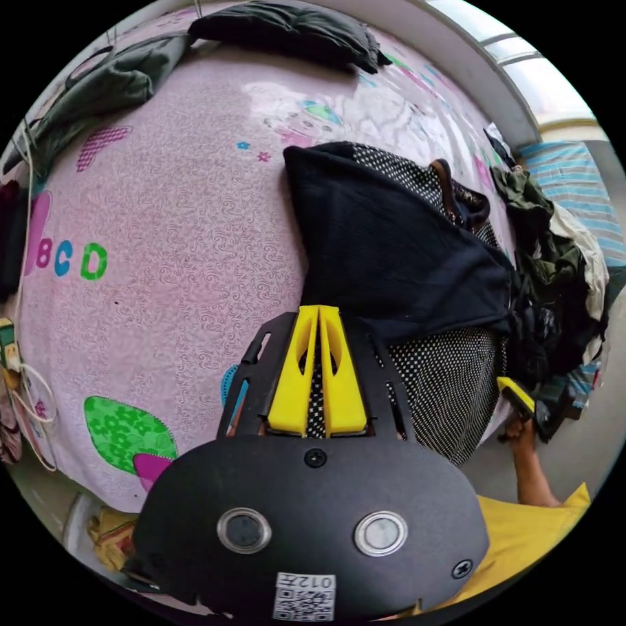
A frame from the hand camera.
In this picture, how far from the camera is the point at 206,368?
184 mm.
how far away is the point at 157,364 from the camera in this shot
167 mm.
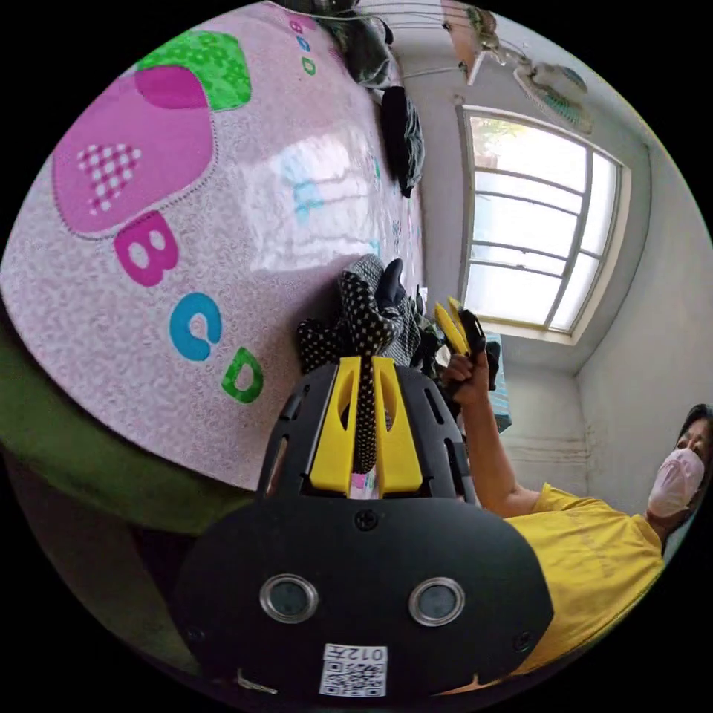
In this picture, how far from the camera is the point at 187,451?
116 mm.
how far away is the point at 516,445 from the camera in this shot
2160 mm.
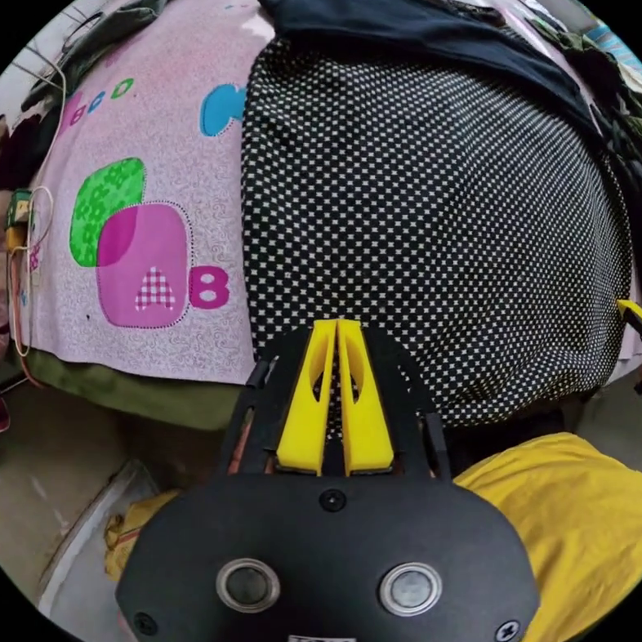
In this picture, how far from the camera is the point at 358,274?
206 mm.
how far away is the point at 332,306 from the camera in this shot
210 mm.
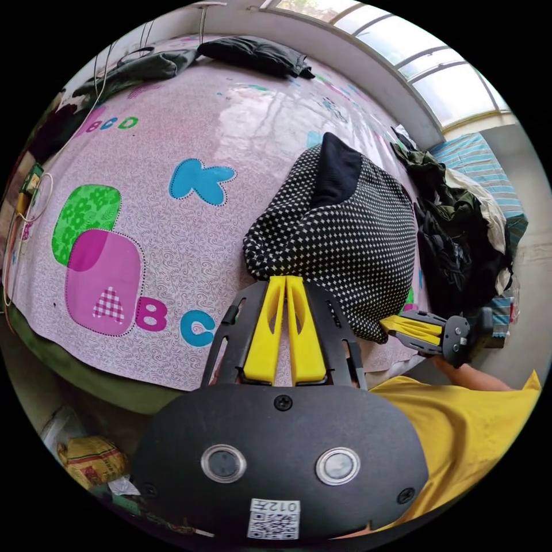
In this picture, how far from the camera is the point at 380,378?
351 mm.
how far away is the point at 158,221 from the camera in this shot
179 mm.
